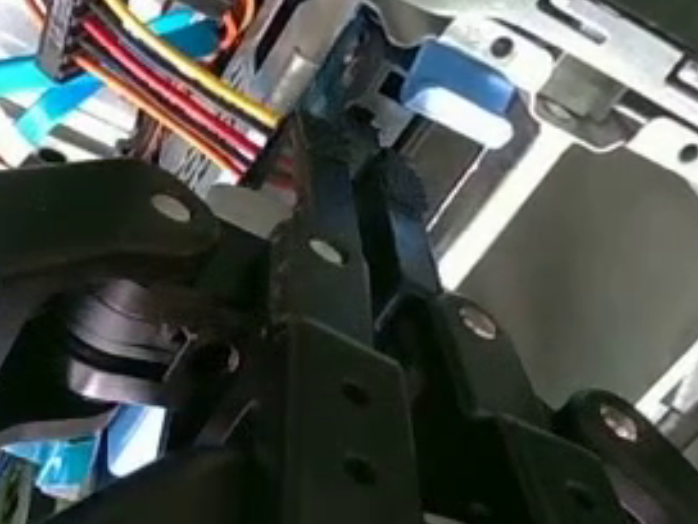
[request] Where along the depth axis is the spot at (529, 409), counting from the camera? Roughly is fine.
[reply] The camera sees the spot at (529, 409) at a depth of 12 cm.
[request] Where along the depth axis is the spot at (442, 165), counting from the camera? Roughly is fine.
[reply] The camera sees the spot at (442, 165) at a depth of 16 cm.
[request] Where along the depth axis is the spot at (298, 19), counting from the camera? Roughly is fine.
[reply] The camera sees the spot at (298, 19) at a depth of 17 cm.
